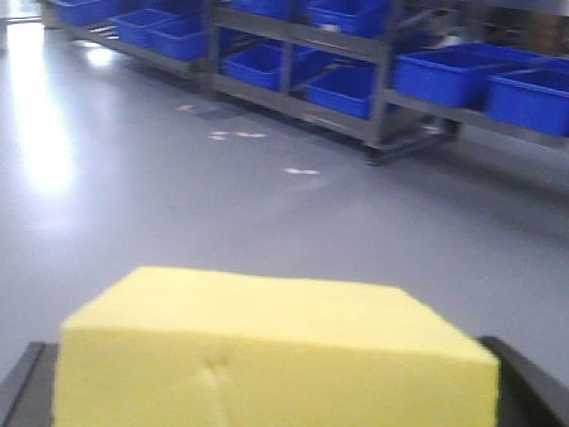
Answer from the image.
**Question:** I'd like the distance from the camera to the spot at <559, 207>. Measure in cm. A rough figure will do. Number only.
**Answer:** 262

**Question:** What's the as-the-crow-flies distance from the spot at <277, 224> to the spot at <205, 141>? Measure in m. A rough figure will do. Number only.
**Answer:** 0.96

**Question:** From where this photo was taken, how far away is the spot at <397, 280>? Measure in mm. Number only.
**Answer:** 2072

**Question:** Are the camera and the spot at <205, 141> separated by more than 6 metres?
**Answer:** nope

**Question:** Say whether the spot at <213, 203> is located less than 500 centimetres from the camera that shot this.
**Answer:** yep

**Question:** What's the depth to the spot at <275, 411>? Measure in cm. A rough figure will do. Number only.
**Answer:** 8

